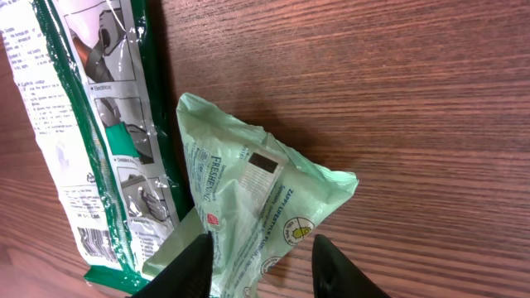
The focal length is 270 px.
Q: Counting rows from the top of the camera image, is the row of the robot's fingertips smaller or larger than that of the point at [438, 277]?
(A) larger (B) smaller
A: B
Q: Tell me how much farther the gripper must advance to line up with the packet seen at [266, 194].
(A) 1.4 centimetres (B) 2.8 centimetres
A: A
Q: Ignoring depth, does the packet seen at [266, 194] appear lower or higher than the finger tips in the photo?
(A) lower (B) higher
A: B
